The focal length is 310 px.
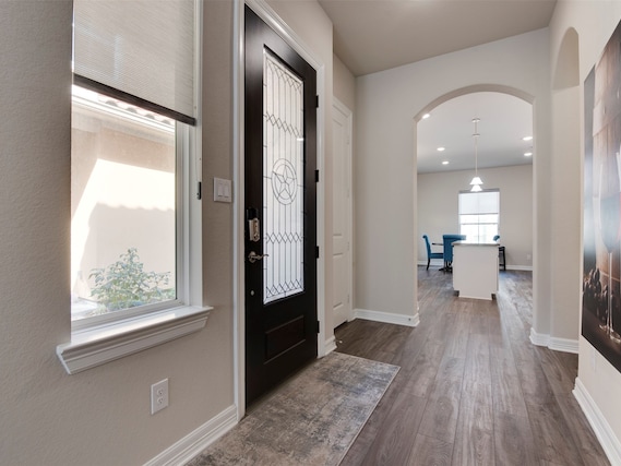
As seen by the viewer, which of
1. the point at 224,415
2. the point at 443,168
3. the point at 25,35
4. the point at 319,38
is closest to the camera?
the point at 25,35

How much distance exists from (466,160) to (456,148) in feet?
4.67

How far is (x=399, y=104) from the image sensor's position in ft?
12.2

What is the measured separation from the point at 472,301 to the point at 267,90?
4.41 meters

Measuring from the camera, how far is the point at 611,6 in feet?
5.23

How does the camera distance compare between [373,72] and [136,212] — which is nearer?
[136,212]

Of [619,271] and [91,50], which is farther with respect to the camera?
[619,271]

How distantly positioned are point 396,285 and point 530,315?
1.84 metres

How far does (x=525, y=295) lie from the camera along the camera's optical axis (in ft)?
17.8

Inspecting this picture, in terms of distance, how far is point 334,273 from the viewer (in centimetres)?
349

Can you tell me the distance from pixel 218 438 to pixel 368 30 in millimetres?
3531

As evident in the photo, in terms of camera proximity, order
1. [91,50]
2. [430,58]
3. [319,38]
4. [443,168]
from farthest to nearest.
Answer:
1. [443,168]
2. [430,58]
3. [319,38]
4. [91,50]

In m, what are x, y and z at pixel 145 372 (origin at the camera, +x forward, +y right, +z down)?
(1.29, -0.70, 0.59)

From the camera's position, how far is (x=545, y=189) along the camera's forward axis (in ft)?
10.0

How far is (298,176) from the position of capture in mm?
2447

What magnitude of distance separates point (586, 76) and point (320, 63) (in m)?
1.83

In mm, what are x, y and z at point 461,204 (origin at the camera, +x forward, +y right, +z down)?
(9662, 4541, -863)

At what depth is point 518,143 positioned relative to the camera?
22.1ft

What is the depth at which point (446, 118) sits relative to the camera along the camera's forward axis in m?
5.30

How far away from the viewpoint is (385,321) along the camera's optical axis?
3766 mm

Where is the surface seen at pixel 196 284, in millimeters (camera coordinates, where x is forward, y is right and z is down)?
(1538, -571, 257)

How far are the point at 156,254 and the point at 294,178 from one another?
1.24 metres

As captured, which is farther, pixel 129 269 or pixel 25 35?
pixel 129 269
